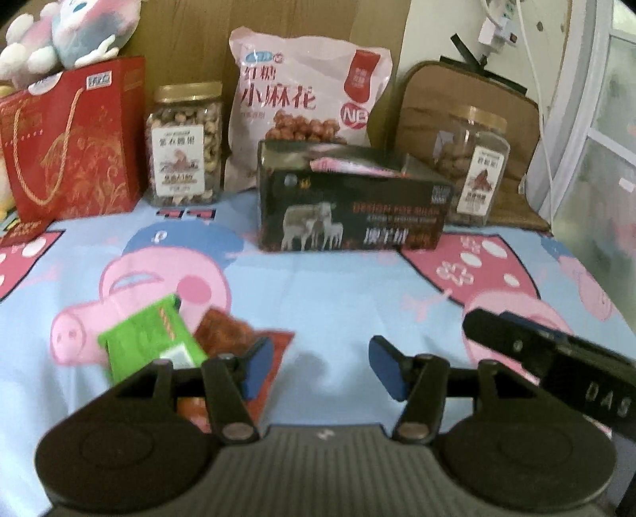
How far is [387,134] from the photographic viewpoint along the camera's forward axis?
0.441 meters

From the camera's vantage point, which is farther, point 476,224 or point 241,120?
point 476,224

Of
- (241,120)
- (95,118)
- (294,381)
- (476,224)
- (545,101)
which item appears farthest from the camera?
(545,101)

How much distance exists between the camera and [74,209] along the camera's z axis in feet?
0.874

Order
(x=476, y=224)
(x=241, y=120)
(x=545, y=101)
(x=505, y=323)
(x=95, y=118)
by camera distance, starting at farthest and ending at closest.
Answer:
(x=545, y=101) > (x=476, y=224) > (x=241, y=120) > (x=95, y=118) > (x=505, y=323)

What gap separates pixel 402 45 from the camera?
0.345 metres

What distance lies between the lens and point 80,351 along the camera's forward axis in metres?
0.147

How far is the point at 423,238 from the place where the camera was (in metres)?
0.306

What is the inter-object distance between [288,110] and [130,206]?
0.750ft

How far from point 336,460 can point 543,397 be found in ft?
0.183

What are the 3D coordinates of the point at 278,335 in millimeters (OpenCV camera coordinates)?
(-32, 42, 196)

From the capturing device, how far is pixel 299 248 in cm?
27.5

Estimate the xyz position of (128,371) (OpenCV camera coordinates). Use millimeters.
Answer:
(-111, 55, 133)

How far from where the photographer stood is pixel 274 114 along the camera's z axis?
1.060 feet

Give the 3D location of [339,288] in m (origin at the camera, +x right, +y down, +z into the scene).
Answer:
(0.011, 0.012, 0.248)

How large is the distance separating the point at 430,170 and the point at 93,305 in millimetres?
363

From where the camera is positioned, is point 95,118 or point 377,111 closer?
point 95,118

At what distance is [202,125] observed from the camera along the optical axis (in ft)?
0.898

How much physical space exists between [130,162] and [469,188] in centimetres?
42.8

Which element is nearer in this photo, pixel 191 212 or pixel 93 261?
pixel 93 261

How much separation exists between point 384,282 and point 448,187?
0.393 feet

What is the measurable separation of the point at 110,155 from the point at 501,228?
0.547m

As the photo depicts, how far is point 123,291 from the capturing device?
201 mm
